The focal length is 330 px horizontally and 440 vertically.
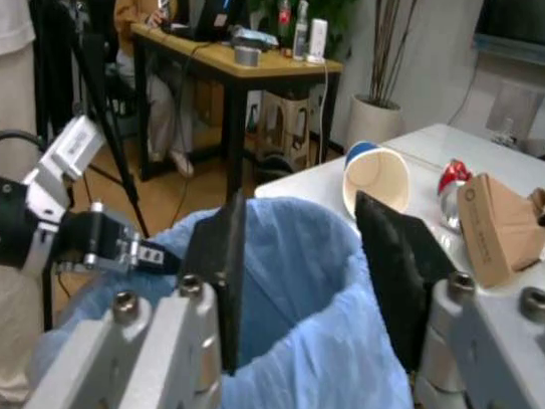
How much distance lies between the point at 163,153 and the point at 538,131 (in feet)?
8.148

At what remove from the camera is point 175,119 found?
2.117m

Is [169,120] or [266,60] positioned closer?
[266,60]

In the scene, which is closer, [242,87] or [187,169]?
[242,87]

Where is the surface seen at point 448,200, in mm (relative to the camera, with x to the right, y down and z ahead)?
(252, -4, 470)

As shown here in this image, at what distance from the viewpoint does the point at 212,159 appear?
2634 millimetres

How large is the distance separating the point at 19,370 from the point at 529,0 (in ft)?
9.172

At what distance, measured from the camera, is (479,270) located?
386 mm

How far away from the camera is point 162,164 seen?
2245mm

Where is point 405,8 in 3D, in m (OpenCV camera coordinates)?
(1.029, -1.131, 2.534)

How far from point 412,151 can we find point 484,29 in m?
1.929

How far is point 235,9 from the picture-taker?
1.879 metres

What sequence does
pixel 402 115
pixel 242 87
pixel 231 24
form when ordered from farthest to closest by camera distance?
1. pixel 402 115
2. pixel 231 24
3. pixel 242 87

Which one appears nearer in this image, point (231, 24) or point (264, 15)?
point (231, 24)

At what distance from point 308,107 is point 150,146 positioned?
1255mm

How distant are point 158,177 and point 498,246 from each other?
2.167 meters

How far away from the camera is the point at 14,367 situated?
853 mm

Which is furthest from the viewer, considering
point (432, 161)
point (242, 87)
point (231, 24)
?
point (231, 24)

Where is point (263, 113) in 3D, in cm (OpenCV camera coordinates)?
(-7.5, -55.7, 266.4)

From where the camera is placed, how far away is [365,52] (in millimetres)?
2879

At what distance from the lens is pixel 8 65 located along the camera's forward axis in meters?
0.622

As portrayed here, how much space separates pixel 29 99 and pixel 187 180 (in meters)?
1.627

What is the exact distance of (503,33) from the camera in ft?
6.869
